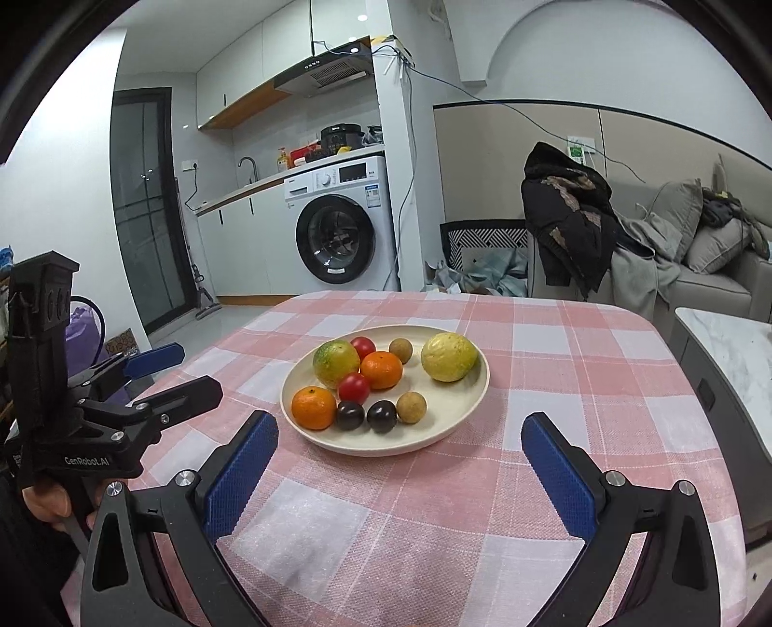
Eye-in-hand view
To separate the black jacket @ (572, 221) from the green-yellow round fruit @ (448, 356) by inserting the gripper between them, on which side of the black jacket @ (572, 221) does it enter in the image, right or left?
left

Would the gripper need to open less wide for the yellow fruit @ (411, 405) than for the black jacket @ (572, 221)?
yes

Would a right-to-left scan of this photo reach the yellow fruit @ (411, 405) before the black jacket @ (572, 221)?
no

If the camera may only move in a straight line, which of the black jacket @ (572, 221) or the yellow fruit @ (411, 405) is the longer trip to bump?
the black jacket

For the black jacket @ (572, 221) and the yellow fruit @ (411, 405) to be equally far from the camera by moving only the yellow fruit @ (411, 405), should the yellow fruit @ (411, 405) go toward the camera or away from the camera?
away from the camera

